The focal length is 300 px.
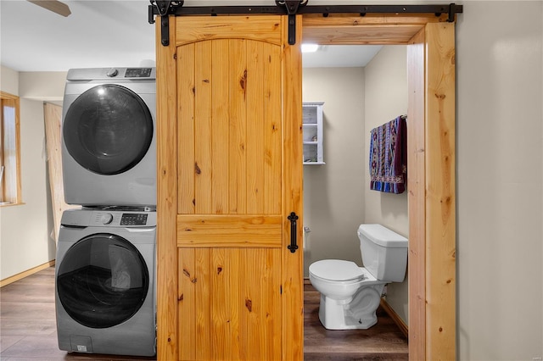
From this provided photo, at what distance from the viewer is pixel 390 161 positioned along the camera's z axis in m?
2.32

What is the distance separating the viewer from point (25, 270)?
350cm

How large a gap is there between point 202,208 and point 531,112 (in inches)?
58.2

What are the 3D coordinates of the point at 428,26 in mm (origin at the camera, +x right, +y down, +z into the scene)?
(822, -804, 1563)

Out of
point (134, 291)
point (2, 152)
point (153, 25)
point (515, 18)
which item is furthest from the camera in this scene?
point (2, 152)

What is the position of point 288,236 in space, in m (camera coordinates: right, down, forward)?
(0.09, 0.29, 1.58)

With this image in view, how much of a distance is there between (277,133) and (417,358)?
4.88 feet

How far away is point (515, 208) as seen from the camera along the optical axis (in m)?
1.19

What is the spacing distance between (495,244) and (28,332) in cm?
312

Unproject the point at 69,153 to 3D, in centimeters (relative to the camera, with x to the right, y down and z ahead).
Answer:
(-134, -18, 198)

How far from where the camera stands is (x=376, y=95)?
2889mm

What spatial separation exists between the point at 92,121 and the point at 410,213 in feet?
6.82

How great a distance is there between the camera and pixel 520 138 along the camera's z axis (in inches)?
45.9

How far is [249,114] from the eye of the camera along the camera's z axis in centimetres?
158

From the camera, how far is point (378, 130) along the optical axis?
2586mm

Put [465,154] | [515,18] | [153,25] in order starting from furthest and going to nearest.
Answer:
[153,25] > [465,154] > [515,18]

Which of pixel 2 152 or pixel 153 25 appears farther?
pixel 2 152

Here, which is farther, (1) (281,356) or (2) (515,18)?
(1) (281,356)

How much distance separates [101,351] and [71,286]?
0.47m

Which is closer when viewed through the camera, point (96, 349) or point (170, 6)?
point (170, 6)

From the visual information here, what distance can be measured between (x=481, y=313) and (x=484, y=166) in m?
0.68

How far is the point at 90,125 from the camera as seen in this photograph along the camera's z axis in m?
1.96

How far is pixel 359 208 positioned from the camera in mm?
3246
